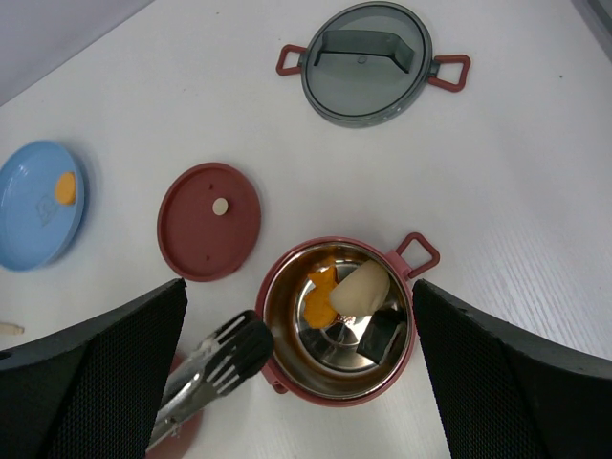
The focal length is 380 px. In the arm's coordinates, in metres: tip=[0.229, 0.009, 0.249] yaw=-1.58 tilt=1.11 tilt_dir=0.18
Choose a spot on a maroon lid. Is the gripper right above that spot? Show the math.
Maroon lid: pixel (205, 244)
Where the gripper would land: (379, 298)
Gap right in the picture ≈ -0.215 m
Gap up in the picture ≈ 0.067 m
Picture right, in the arm's axes = (cos(yaw), sin(yaw)) = (cos(-1.58), sin(-1.58)) = (-0.009, -1.000)
Picture up, in the arm's axes = (-sin(yaw), cos(yaw)) = (1.000, -0.009)
Move = gap right × picture right + gap up × picture up = -0.215 × (-0.009, -1.000) + 0.067 × (1.000, -0.009) = (0.069, 0.214) m
Goal = tip + move = (0.229, 0.009) + (0.069, 0.214) = (0.298, 0.223) m
Length of the move = √(0.069² + 0.214²) = 0.225 m
Lined up (within 0.02 m)? 0.225 ≥ 0.02, so no
